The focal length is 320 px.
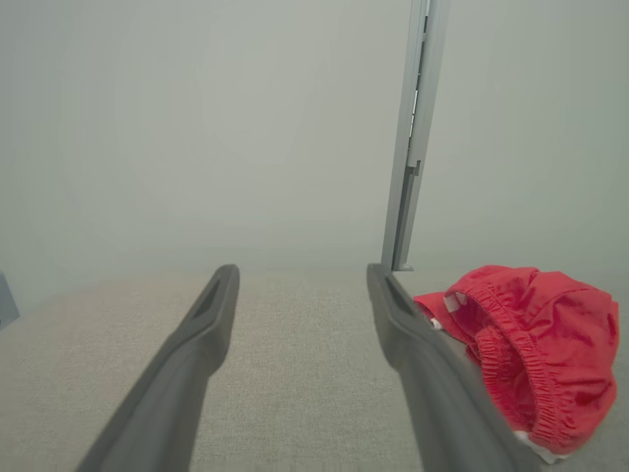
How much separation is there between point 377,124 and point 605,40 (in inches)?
19.85

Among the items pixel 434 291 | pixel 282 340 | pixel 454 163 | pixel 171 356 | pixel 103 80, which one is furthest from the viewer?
pixel 454 163

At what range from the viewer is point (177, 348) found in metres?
0.07

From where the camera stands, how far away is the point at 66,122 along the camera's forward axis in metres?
0.62

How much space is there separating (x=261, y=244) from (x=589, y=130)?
30.75 inches

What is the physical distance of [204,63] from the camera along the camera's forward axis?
0.61 meters

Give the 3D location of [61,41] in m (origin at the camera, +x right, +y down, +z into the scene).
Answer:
(-0.461, -0.357, 0.571)

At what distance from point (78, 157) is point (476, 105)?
830mm

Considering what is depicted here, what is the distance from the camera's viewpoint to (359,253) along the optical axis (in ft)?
2.53

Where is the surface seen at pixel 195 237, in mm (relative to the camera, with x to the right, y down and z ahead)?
(-268, 4, 720)

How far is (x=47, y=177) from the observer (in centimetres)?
64.6

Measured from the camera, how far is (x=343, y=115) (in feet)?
2.19

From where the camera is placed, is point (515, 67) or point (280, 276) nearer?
point (280, 276)

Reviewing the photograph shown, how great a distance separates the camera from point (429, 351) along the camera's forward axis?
2.70 inches

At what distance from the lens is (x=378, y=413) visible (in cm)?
24.0

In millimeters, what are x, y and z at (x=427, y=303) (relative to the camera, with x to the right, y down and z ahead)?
(123, 74, 348)

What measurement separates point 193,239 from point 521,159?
2.492 feet

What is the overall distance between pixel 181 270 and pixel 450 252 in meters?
0.65

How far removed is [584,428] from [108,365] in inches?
14.91

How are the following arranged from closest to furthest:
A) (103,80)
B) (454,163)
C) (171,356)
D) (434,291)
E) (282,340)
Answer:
1. (171,356)
2. (282,340)
3. (434,291)
4. (103,80)
5. (454,163)

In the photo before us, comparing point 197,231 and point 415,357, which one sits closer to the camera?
point 415,357

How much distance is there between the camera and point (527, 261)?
0.82m

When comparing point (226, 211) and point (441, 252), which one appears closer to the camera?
point (226, 211)
